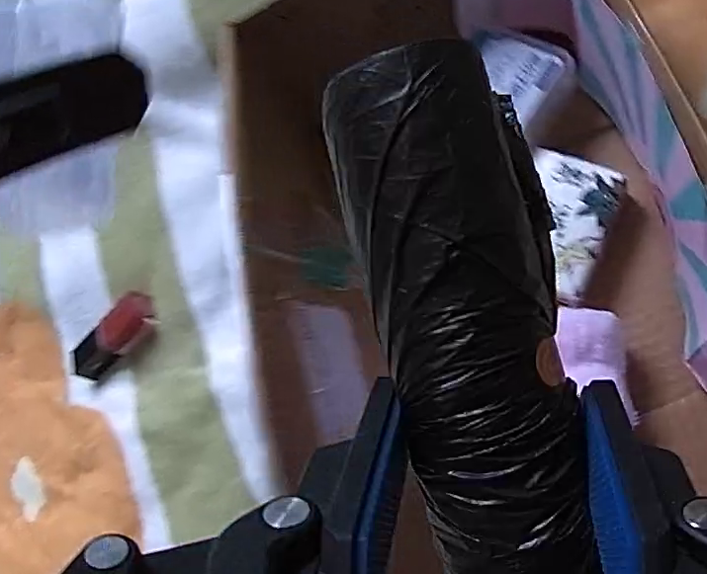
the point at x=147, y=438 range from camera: 36.6 cm
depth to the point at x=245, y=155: 25.5 cm
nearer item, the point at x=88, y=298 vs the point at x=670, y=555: the point at x=670, y=555
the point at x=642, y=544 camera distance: 7.1 cm
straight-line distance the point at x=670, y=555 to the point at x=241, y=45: 27.9 cm
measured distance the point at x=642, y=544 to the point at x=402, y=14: 27.0 cm
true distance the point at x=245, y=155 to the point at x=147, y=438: 20.5 cm
